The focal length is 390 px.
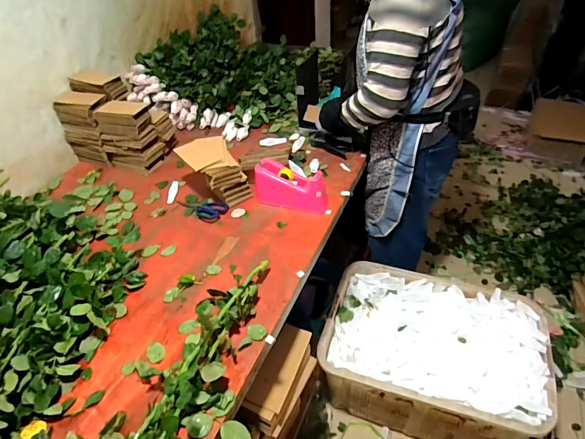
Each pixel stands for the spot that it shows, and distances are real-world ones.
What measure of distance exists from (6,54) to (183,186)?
23.98 inches

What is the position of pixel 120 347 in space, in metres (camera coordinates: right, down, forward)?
(-0.345, 0.255, 0.778)

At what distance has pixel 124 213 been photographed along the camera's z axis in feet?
3.580

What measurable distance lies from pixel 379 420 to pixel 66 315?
1071mm

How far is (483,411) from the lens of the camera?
1.092m

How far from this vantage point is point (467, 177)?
2.494 m

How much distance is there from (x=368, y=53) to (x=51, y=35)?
3.153 feet

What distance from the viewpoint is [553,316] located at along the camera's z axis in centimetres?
168.3

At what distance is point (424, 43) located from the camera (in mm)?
966

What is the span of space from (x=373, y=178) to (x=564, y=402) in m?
1.117

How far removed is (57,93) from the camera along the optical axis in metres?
1.239

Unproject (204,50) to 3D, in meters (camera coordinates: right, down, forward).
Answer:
(-0.383, -0.733, 1.686)

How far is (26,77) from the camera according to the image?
115.6 cm

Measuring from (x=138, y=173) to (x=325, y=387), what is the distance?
1.043 meters

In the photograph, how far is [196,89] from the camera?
1506mm

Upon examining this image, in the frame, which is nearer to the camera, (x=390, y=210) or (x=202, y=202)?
(x=202, y=202)

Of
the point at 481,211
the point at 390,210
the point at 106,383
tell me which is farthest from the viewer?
the point at 481,211

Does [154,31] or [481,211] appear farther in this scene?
[481,211]

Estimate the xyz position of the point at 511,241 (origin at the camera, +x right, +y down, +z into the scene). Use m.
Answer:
(1.146, 0.117, 2.032)

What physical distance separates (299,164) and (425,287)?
65.1cm

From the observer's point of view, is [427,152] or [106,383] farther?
[427,152]

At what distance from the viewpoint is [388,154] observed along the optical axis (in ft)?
3.969

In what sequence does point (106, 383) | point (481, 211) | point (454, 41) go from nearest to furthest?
point (106, 383), point (454, 41), point (481, 211)
